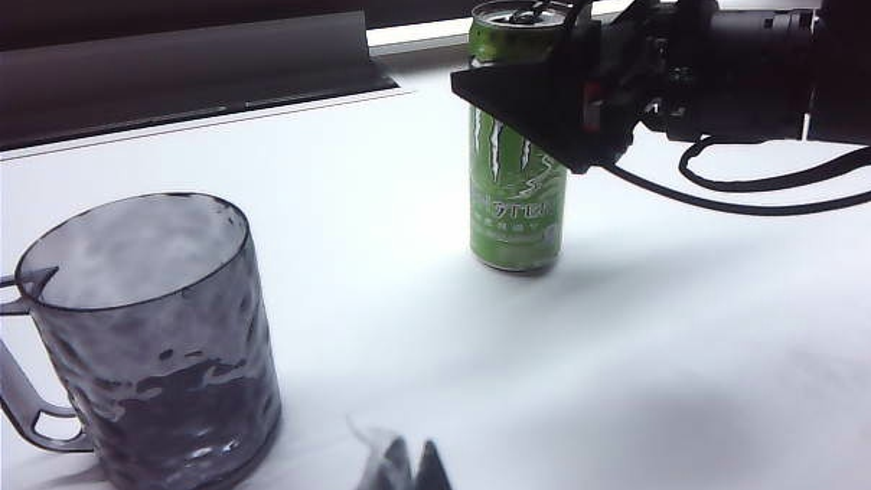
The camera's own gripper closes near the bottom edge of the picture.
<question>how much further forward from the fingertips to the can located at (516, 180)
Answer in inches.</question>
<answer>about 9.9 inches</answer>
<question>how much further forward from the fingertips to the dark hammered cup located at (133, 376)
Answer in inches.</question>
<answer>about 3.9 inches</answer>
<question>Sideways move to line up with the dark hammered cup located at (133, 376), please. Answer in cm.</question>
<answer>10.6 centimeters to the left</answer>
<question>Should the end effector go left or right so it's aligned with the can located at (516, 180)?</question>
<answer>right</answer>
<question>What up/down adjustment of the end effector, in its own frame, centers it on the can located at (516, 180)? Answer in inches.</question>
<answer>3.2 inches down</answer>
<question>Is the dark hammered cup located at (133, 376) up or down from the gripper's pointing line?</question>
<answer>down</answer>
